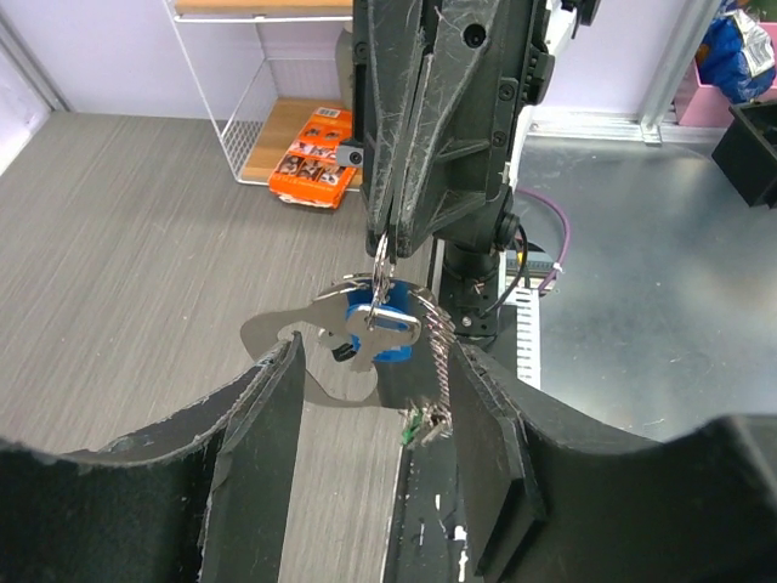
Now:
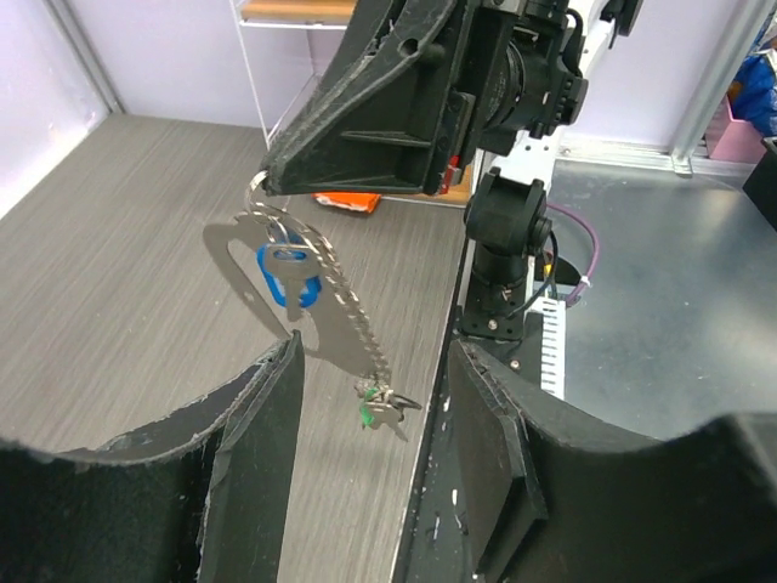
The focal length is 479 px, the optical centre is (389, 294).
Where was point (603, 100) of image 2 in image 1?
[572, 71]
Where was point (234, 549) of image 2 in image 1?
on the gripper
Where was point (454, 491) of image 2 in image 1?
[437, 496]
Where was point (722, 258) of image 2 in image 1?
[693, 232]
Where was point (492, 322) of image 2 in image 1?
[466, 319]
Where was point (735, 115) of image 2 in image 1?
[702, 80]
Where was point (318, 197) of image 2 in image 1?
[281, 196]
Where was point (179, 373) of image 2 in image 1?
[153, 396]
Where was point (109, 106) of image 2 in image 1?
[50, 104]
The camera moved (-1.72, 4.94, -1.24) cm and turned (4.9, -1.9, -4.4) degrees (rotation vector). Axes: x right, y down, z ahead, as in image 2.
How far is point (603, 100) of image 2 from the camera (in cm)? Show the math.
In image 1: (572, 71)
Lens distortion: small
Corrected for the turn = (572, 71) rotated by (-4.9, 1.9, 4.4) degrees = (599, 131)
Parallax in y = 131 − 100 = 31 px
Pixels from centre = 131 − 294 = -163 px
Depth = (focal length × move down − pixels from centre × move ahead) / parallax = (479 × 4.94 − (-163) × (-1.24)) / 31 = (2366.26 − 202.12) / 31 = 2164.14 / 31 = 69.8 cm
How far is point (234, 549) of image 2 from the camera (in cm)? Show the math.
In image 1: it moves with the camera, so can't triangulate
Depth by eye ≈ 7.9 cm
